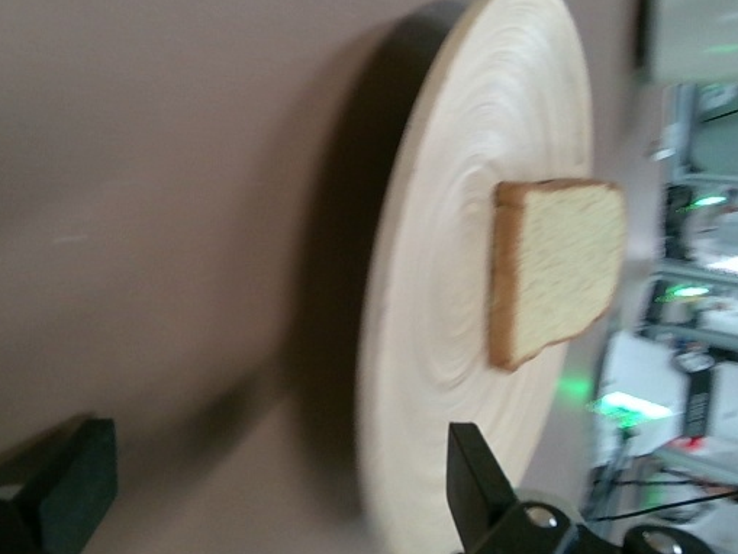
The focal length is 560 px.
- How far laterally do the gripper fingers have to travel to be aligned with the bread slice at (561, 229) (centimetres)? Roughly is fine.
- 14cm to the right.
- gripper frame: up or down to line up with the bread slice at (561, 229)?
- Up.
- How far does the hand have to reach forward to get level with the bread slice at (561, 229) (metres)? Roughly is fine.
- Approximately 0.15m.
